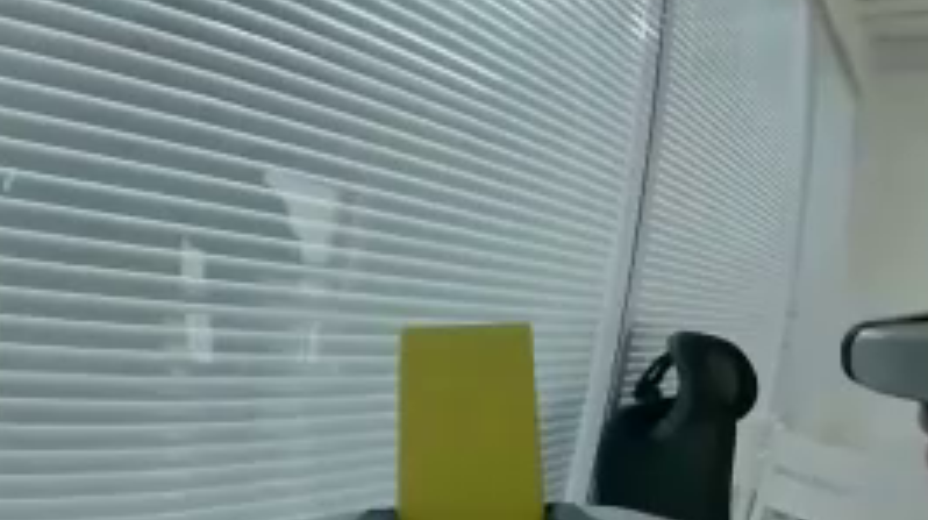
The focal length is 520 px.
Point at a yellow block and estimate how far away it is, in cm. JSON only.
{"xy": [472, 465], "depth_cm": 10.8}
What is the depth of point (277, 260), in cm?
48.3
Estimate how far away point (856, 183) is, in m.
2.58
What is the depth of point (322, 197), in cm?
50.9
